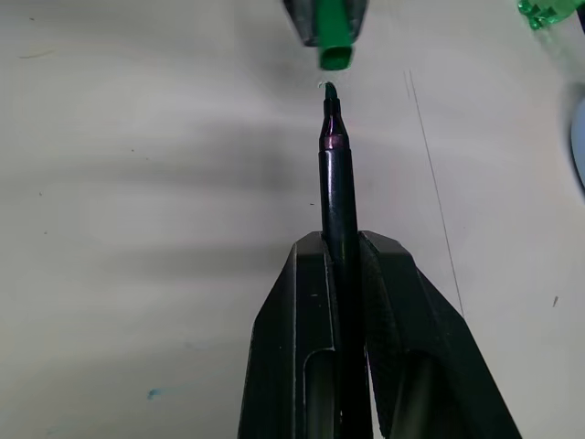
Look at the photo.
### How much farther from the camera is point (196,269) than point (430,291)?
10.6 cm

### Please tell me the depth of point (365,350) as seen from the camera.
8.1 cm

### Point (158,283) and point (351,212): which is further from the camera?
point (158,283)

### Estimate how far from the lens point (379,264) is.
7.4 cm

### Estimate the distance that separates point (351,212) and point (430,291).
3.2 cm

